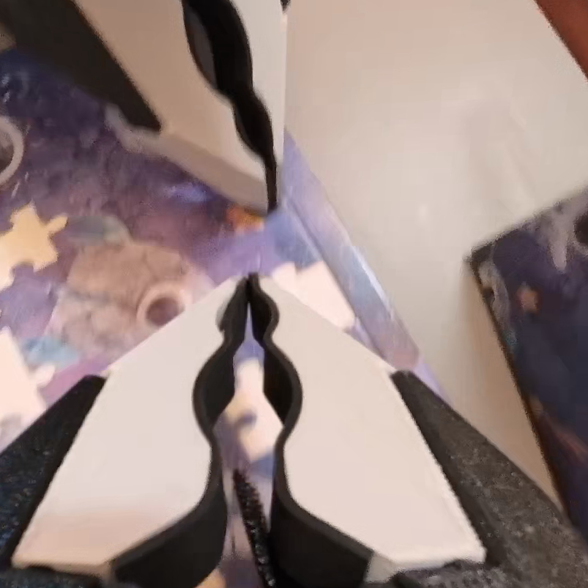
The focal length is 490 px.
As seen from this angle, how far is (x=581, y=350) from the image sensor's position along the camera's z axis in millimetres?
162

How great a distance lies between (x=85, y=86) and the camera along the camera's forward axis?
4.67 inches

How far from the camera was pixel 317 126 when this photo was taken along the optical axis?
21.0cm

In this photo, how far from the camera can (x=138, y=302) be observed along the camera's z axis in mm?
193

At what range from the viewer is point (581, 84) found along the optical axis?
216 millimetres

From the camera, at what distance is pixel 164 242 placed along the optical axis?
19.9 cm

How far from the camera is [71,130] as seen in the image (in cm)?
20.8

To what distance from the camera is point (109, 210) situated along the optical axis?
20.1cm

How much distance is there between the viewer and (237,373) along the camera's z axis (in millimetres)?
188
